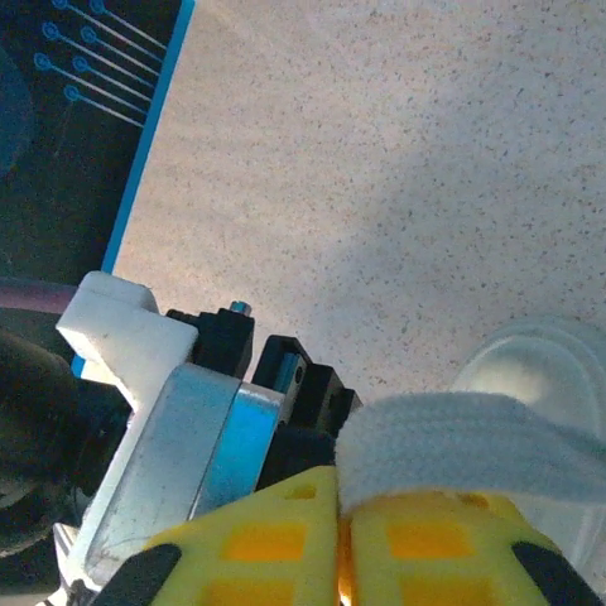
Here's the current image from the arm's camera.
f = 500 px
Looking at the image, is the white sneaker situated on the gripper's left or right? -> Right for the white sneaker.
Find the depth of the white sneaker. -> Around 23 centimetres.
